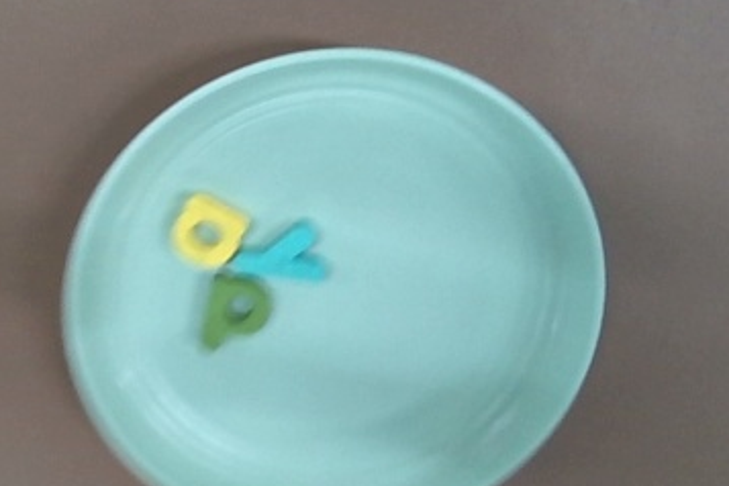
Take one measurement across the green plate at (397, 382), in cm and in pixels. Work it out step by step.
True size ~ 19.8 cm
Opposite edges: (64, 296), (603, 296)
Apparent size = 603 - 64 = 539 px
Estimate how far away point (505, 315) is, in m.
0.31
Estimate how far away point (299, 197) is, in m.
0.29
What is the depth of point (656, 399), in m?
0.34
